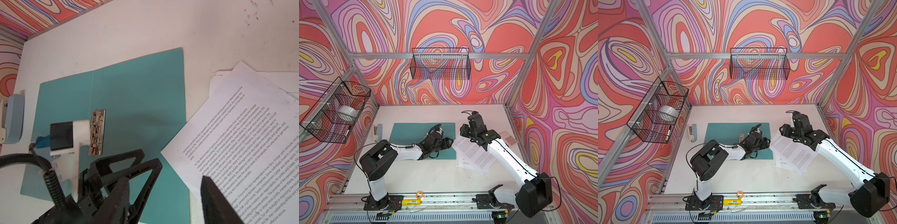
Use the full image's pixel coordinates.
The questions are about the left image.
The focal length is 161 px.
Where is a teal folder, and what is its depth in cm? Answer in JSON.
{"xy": [135, 90], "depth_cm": 36.5}
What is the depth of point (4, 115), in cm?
52.3
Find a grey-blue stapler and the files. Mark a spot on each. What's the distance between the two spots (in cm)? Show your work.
Grey-blue stapler: at (12, 122), depth: about 50.2 cm
Files: at (277, 150), depth: about 23.4 cm
Gap in the image plane: about 63.5 cm
Depth gap = 50.2 - 23.4 = 26.8 cm
Total distance = sqrt(gap in the image plane^2 + depth gap^2) = sqrt(63.5^2 + 26.8^2) = 68.9 cm
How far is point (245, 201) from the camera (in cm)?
23.6
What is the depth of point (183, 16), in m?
0.357
